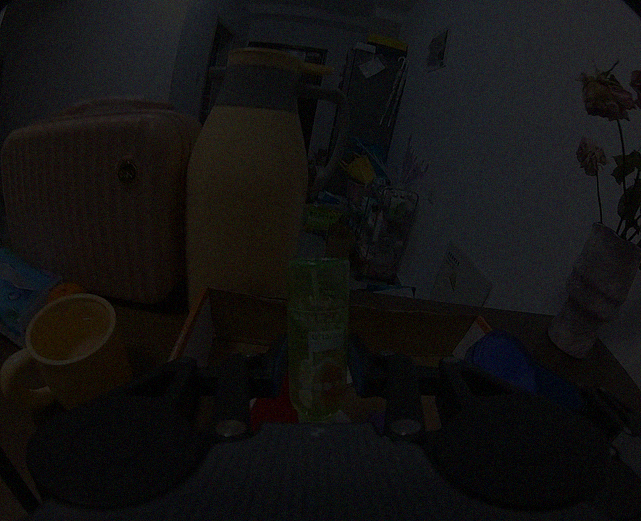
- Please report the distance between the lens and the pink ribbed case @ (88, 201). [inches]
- About 10.2 inches
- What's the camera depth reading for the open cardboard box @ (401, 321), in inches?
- About 13.0 inches
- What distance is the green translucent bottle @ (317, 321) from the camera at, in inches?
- About 5.3 inches
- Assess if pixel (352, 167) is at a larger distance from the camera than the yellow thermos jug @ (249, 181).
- Yes
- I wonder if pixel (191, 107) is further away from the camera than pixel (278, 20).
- No
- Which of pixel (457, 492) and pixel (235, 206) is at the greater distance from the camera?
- Pixel (235, 206)
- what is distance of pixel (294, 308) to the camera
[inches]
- About 5.4 inches
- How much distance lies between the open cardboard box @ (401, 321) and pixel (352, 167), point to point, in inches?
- About 91.3 inches
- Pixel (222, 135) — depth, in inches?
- About 10.3 inches
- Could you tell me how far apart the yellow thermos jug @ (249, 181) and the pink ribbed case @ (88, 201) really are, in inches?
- About 7.6 inches
